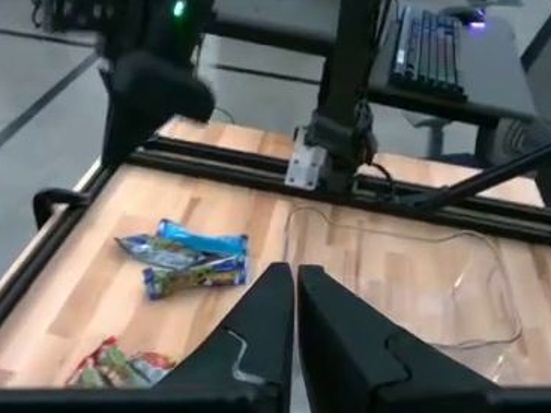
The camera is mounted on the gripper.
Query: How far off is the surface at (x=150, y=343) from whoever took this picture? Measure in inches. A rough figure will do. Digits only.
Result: 22
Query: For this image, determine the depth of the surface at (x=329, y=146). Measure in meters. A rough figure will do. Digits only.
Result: 0.73
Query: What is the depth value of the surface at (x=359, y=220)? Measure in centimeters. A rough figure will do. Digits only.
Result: 77
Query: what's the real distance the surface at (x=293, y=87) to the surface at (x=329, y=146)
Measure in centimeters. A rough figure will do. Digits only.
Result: 218
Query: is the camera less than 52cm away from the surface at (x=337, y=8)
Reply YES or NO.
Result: NO
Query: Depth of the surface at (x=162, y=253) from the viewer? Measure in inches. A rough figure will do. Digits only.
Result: 25
